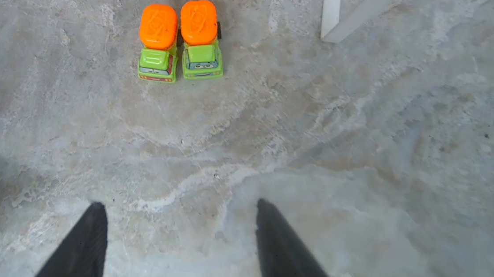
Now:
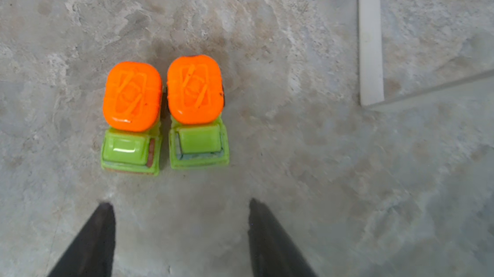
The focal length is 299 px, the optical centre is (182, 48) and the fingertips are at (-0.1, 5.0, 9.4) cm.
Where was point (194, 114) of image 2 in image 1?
[197, 37]
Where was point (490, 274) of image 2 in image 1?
[402, 151]
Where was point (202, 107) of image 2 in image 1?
[202, 32]
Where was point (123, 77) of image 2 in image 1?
[152, 13]
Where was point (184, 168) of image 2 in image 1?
[192, 78]
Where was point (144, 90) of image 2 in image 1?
[165, 21]
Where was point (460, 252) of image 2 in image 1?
[382, 137]
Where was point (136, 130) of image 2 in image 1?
[160, 47]
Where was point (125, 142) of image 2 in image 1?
[153, 56]
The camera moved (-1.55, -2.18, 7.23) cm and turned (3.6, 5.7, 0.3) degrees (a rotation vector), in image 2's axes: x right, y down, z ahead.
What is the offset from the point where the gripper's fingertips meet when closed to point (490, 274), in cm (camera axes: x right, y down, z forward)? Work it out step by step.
Same point in image 1: (402, 151)
Lens distortion: small
Without the rotation = (402, 151) rotated by (-3.6, -5.7, -0.3) degrees = (364, 164)
Shift in x = 364 − 490 = -126 px
Pixels from centre = 364 − 182 = 182 px
Depth = (focal length × move right − pixels from centre × move ahead) / shift = (299 × (-1.55) − 182 × 7.23) / (-126) = (-463.45 − 1315.86) / (-126) = -1779.31 / (-126) = 14.1 cm
Right of the camera ≈ 14.7 cm
Down from the camera ≈ 10.0 cm
From the fingertips = (right, down, depth) − fingertips = (14.7, 10.0, 14.1) − (-0.1, 5.0, 9.4) = (14.8, 5.0, 4.7) cm
Is that point where the fingertips would close? no
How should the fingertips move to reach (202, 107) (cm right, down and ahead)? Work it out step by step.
Same point in image 1: (202, 32)
Lens distortion: small, but non-square pixels can throw off triangulation
Depth ≈ 13.3 cm
Right of the camera = (x − centre x) × depth / focal length = (202 − 182) × 13.3 / 299 = 0.9 cm
Down from the camera = (y − centre y) × depth / focal length = (107 − 48) × 13.3 / 299 = 2.6 cm
From the fingertips = (right, down, depth) − fingertips = (0.9, 2.6, 13.3) − (-0.1, 5.0, 9.4) = (1.0, -2.4, 3.9) cm
Is that point where the fingertips would close? no
